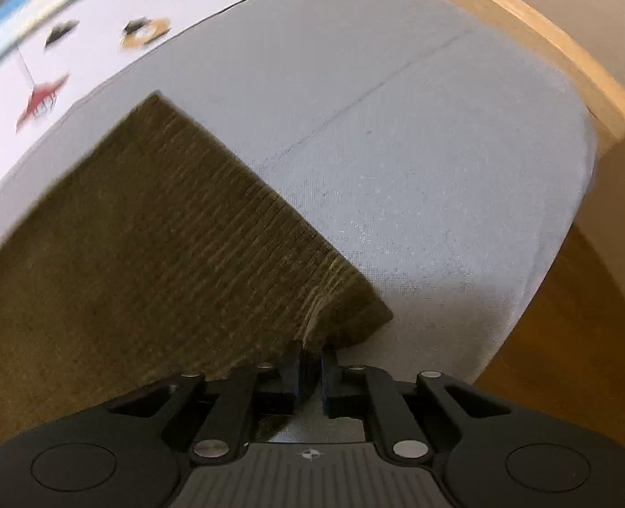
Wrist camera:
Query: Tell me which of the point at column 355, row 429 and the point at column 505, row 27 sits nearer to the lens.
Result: The point at column 355, row 429
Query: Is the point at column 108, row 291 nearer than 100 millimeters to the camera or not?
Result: No
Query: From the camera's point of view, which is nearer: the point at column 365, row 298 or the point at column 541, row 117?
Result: The point at column 365, row 298
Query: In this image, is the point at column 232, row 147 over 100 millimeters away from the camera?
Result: Yes
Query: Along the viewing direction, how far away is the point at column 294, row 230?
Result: 169 millimeters
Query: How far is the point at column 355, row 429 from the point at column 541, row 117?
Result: 265 millimeters
